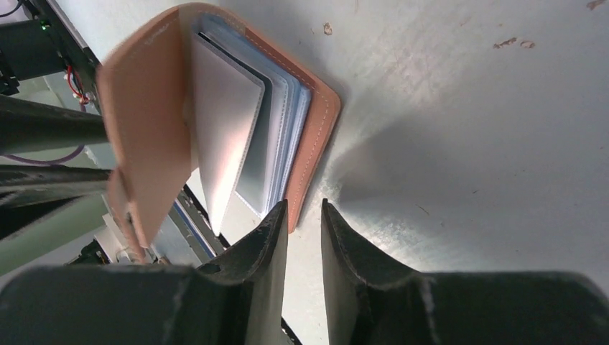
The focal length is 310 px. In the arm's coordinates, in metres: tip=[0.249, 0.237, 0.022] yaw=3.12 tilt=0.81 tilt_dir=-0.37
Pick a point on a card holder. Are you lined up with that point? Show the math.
Card holder: at (146, 73)
Going straight down, the gripper lands at: (321, 195)
Error right in the picture ≈ -0.041 m
Error up in the picture ≈ 0.064 m
Picture right, in the arm's axes = (cos(yaw), sin(yaw)) = (cos(3.12), sin(3.12)) = (-1.000, 0.022)
Picture up, in the arm's axes = (-sin(yaw), cos(yaw)) = (-0.022, -1.000)
Move = error right × picture right + error up × picture up = -0.041 × (-1.000, 0.022) + 0.064 × (-0.022, -1.000) = (0.040, -0.065) m
New position = tip + move = (0.249, 0.237) + (0.040, -0.065) = (0.289, 0.172) m
Length of the move = √(0.040² + (-0.065)²) = 0.076 m
Lined up (within 0.02 m)? 0.076 ≥ 0.02, so no
